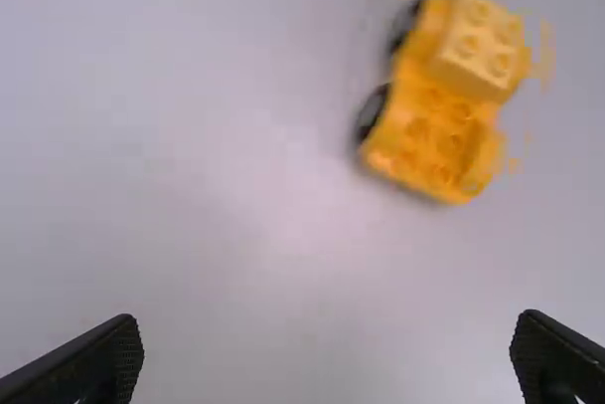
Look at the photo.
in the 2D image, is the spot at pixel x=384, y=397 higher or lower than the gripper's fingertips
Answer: Lower.
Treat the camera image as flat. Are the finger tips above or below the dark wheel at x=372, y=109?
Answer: Below.
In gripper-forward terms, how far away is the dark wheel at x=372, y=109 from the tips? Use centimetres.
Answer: 9.3 centimetres.
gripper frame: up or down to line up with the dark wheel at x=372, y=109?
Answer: Up.
